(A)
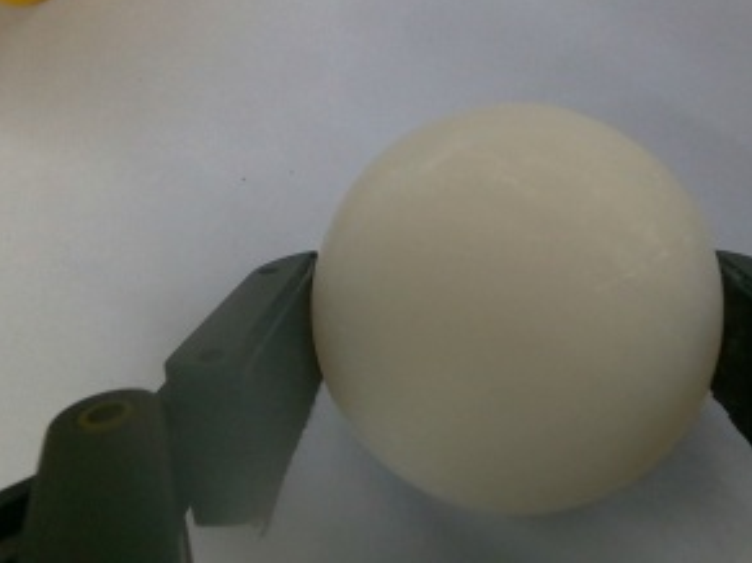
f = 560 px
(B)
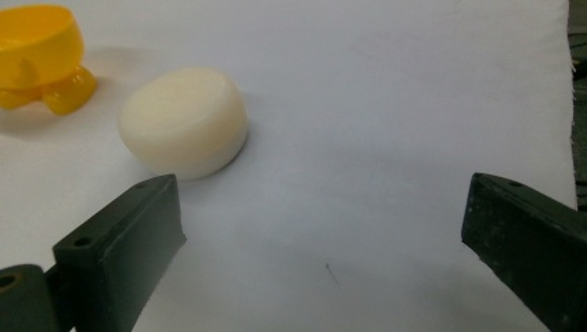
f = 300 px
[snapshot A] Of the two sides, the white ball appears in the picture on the right.
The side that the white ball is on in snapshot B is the left.
